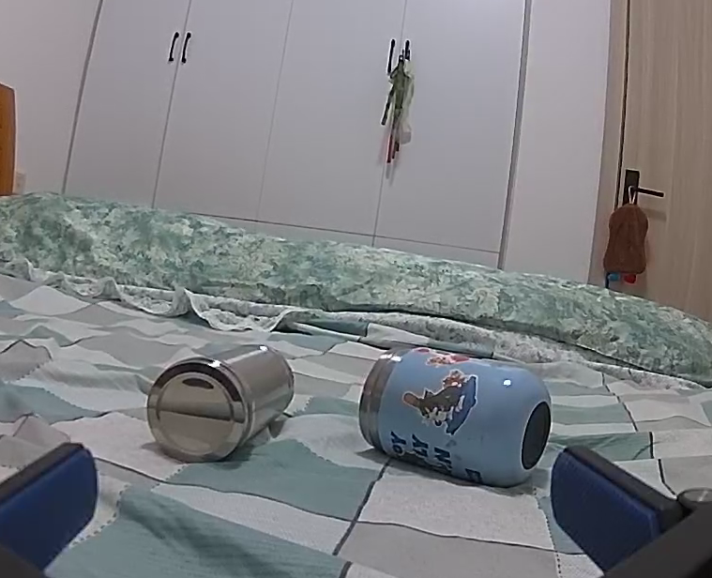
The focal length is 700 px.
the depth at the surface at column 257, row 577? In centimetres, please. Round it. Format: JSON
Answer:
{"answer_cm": 22}
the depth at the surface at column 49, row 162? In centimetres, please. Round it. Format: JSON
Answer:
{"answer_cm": 250}
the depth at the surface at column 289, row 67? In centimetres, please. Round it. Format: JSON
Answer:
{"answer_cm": 243}
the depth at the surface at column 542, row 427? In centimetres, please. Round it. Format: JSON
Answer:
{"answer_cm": 44}
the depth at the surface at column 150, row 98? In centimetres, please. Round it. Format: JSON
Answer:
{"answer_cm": 254}
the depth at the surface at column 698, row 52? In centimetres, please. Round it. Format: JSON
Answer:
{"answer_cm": 215}
